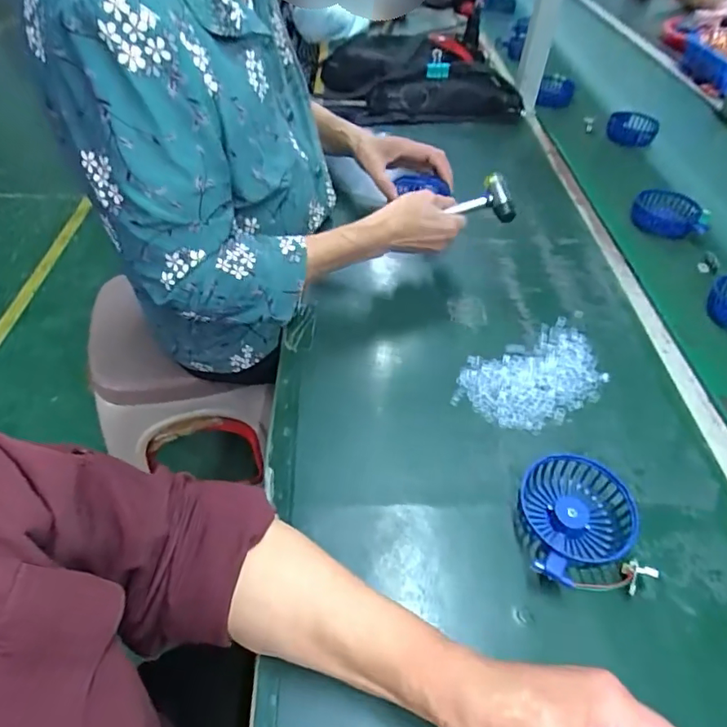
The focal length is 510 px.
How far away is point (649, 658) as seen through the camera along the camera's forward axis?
37.8cm

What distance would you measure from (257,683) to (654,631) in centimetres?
29.5

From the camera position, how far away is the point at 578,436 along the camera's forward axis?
0.487 m

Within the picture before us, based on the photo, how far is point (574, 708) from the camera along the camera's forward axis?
0.252 meters

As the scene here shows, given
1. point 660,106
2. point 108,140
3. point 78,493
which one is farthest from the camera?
point 660,106

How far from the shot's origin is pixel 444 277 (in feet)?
2.164

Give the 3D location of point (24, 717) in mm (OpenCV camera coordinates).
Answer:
(-141, 147, 215)

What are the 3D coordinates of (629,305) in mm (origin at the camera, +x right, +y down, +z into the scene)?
(325, -71, 616)

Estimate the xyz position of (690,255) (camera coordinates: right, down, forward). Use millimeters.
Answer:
(458, -151, 705)

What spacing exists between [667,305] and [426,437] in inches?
18.18

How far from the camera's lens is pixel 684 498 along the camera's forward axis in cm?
44.6

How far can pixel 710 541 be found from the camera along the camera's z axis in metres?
0.422

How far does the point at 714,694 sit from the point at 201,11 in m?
0.682

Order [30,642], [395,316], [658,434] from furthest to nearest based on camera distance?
1. [395,316]
2. [658,434]
3. [30,642]

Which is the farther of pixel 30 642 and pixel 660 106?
pixel 660 106

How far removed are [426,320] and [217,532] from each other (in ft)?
1.135

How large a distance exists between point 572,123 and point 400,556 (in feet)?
2.972

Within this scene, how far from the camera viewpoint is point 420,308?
615mm

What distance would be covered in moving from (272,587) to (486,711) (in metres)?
0.143

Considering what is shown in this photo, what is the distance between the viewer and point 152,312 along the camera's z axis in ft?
2.329

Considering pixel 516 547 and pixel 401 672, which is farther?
pixel 516 547

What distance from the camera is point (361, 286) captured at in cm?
64.9

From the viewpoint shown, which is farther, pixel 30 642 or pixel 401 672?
pixel 401 672
